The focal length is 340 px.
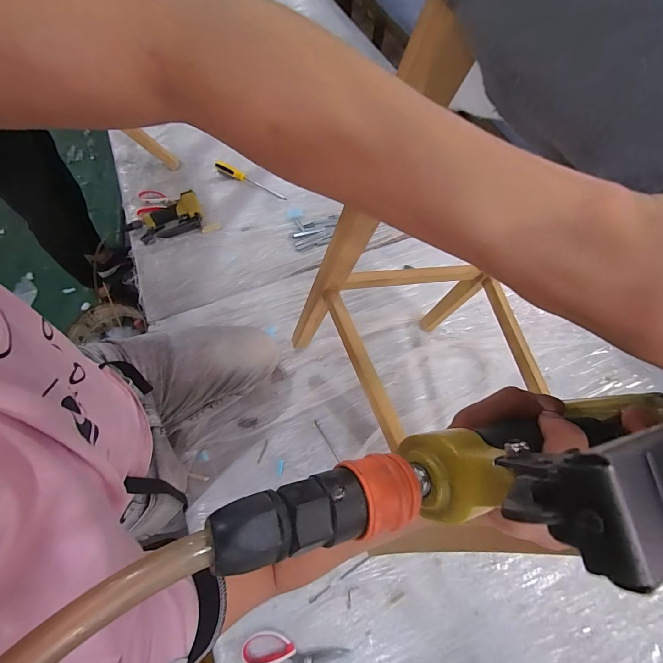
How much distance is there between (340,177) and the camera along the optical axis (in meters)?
0.17

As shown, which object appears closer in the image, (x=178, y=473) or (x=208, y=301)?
(x=178, y=473)

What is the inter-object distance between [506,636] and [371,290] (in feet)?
2.52

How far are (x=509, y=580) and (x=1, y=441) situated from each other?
2.716 feet

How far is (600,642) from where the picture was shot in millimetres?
617

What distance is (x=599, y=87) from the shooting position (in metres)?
0.17

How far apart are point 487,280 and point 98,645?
2.371ft

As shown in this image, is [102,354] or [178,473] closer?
[102,354]

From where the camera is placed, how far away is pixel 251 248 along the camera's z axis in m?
0.99

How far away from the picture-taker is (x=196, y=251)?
0.99 metres

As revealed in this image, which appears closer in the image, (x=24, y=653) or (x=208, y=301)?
(x=24, y=653)

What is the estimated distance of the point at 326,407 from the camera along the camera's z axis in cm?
80.3

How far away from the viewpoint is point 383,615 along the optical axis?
0.62 meters

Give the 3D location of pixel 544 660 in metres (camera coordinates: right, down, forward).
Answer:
(0.377, 0.581, 0.595)

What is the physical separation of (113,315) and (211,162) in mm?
661

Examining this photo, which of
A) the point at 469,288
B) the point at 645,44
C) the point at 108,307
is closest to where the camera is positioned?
the point at 645,44

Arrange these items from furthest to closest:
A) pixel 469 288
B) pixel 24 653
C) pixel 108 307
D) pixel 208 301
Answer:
1. pixel 108 307
2. pixel 208 301
3. pixel 469 288
4. pixel 24 653

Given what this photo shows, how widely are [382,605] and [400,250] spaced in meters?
0.85

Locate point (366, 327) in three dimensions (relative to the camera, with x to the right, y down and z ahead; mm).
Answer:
(91, -11, 883)

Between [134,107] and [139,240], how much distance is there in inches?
37.82

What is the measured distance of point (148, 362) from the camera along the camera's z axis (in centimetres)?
60.0

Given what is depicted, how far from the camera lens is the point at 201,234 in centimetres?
100.4

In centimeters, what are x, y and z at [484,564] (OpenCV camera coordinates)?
(30.5, 46.5, 67.2)
